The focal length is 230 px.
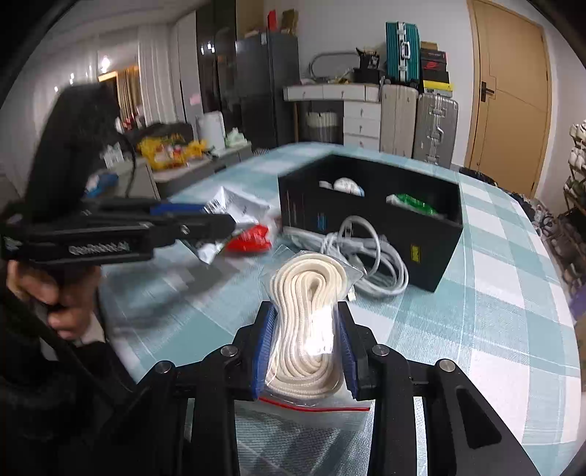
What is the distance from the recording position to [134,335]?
0.489 ft

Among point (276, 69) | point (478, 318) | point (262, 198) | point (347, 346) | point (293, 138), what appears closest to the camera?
point (347, 346)

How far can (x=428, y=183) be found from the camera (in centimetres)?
23.3

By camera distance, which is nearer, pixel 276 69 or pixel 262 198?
pixel 262 198

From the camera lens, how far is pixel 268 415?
11.1 centimetres

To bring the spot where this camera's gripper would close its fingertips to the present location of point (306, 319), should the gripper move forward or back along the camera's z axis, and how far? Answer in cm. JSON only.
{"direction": "back", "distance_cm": 2.0}

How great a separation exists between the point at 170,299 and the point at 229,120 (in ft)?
9.647

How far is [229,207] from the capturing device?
181 millimetres

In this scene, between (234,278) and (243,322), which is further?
(234,278)

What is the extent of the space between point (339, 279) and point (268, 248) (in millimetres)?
121

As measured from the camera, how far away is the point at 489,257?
213 millimetres

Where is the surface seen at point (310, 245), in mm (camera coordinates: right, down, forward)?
(6, -8, 212)

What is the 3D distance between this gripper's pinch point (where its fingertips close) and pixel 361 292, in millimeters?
76

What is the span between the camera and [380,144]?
67.47 inches

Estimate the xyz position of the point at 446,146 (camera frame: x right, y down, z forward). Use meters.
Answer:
(1.139, -0.861, 1.384)

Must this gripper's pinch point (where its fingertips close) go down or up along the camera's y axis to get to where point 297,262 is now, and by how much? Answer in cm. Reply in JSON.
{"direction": "up", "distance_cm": 3.1}

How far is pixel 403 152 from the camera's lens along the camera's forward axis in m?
1.648

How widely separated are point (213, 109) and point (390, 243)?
10.559 ft

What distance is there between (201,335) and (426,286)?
0.199 metres

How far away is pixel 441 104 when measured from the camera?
47.19 inches

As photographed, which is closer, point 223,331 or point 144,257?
point 144,257

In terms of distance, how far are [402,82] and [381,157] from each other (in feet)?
4.964

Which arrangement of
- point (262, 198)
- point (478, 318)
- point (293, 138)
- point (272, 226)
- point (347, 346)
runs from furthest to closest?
point (293, 138), point (262, 198), point (272, 226), point (478, 318), point (347, 346)

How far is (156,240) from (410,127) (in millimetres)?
1959

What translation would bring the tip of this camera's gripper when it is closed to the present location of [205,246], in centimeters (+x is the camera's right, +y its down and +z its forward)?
(-7.4, -4.2, 2.6)

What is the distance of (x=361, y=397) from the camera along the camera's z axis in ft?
0.210

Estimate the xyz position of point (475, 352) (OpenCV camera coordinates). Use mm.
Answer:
(138, 80, 128)
